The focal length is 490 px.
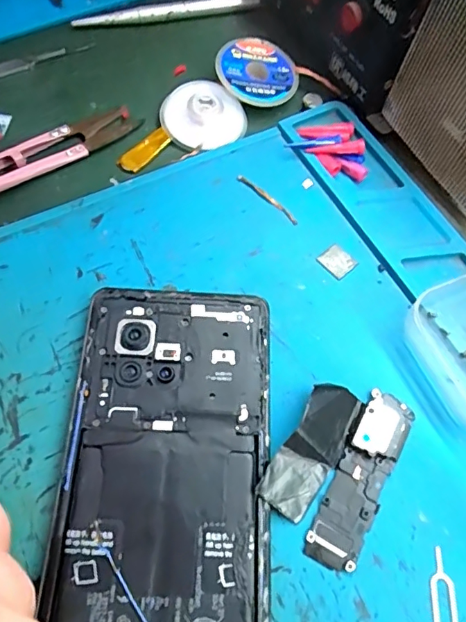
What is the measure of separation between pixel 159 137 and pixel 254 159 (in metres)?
0.05

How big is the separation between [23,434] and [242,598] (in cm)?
9.8

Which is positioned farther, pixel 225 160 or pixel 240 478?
pixel 225 160

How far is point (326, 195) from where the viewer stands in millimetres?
243

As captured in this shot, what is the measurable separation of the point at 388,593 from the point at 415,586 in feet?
0.03

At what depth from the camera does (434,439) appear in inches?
7.53

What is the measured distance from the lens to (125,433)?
0.590 ft

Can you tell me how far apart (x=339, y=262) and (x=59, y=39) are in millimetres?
210

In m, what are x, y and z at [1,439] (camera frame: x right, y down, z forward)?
(-0.087, 0.048, 0.183)

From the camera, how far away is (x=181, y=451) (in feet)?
0.58

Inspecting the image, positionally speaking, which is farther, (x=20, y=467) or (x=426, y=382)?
(x=426, y=382)

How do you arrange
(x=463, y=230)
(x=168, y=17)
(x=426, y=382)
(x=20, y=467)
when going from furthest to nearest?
1. (x=168, y=17)
2. (x=463, y=230)
3. (x=426, y=382)
4. (x=20, y=467)

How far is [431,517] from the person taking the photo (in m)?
0.18

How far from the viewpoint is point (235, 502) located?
170 millimetres

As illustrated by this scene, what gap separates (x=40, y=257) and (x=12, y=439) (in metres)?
0.08

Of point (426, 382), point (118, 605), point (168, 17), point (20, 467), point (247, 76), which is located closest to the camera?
point (118, 605)

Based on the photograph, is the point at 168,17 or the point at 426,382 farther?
the point at 168,17

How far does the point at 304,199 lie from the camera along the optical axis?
0.24m

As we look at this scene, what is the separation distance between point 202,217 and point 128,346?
0.251 feet

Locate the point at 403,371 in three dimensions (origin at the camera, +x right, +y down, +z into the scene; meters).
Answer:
(0.071, 0.025, 0.202)

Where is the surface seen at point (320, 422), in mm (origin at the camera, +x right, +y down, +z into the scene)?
(33, 42, 183)

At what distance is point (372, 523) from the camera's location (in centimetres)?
17.6

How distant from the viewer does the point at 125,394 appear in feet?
0.61
